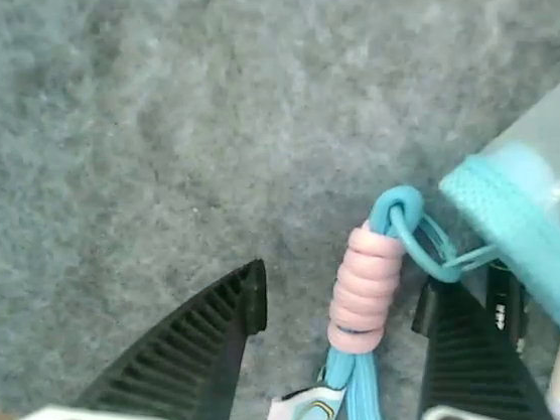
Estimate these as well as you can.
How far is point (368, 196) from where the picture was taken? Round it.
Approximately 0.13 m
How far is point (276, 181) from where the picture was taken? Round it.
Approximately 0.13 m
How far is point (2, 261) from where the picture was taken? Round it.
Approximately 0.15 m
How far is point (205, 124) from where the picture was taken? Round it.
Approximately 0.13 m
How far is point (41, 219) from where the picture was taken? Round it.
Approximately 0.14 m
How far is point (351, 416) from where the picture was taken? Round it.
Approximately 0.14 m
